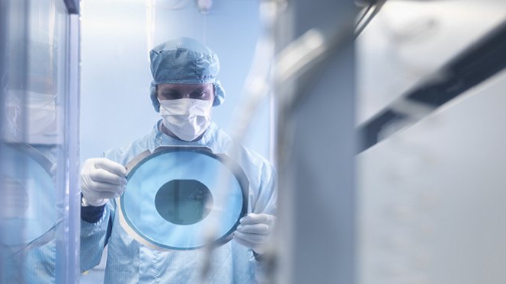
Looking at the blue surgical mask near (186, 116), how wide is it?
0.5 feet.
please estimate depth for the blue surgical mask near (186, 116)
6.9 feet.
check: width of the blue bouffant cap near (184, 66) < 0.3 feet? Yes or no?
No.
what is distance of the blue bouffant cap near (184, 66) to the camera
6.8 feet.
